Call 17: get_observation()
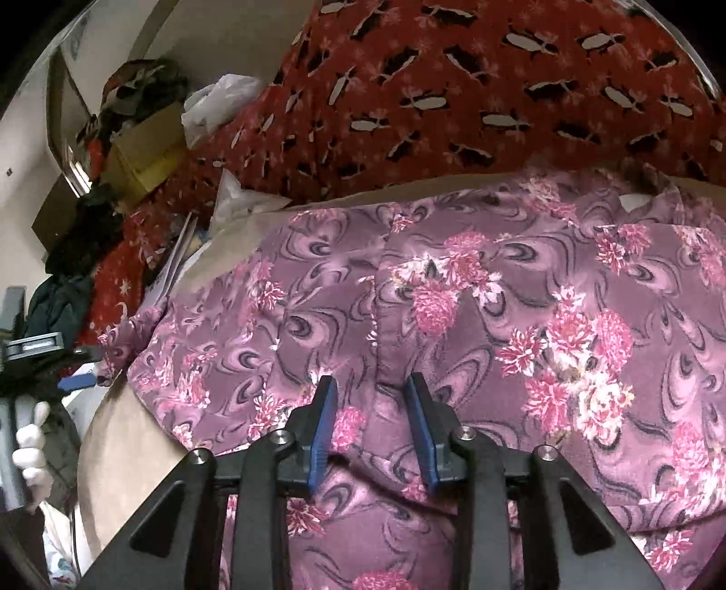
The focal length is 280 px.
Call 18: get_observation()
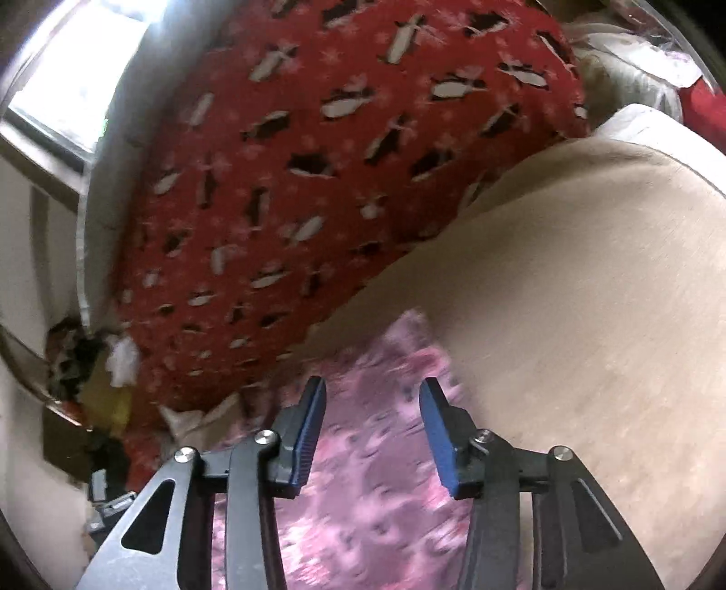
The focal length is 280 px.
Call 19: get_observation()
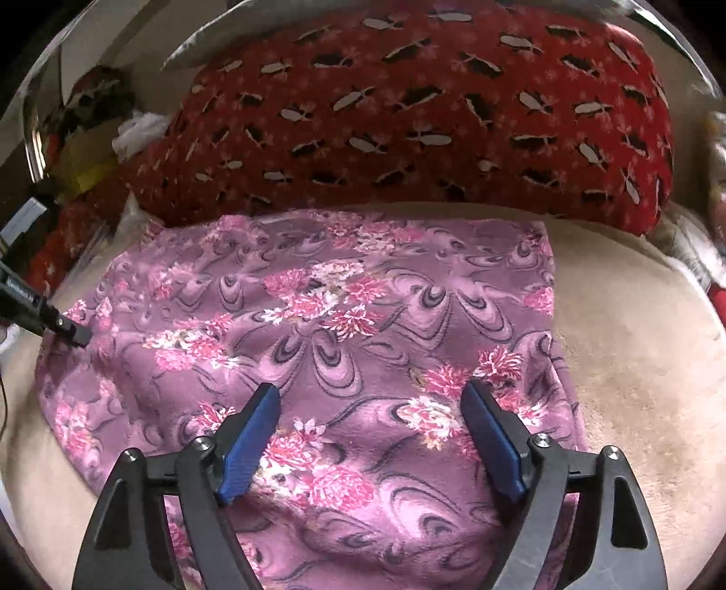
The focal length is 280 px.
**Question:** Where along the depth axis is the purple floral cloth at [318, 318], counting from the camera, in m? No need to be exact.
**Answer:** 0.14

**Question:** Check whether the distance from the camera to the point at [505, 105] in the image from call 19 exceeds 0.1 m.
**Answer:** Yes.

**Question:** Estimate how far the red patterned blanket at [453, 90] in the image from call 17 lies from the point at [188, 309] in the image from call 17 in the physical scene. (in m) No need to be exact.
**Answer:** 0.36

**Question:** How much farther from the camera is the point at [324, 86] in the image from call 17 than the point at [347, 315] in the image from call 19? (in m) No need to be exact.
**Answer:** 0.12

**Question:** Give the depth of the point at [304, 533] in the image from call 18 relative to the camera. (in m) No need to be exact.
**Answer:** 0.15

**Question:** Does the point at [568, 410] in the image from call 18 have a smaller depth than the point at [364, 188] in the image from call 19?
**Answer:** Yes.

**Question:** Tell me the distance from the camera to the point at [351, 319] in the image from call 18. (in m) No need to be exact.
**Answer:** 0.24

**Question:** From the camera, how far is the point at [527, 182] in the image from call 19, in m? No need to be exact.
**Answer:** 0.27

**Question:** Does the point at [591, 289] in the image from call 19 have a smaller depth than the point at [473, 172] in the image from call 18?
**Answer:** Yes.

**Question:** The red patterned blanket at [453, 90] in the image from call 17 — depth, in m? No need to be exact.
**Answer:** 0.21

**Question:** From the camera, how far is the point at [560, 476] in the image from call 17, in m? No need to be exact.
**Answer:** 0.05

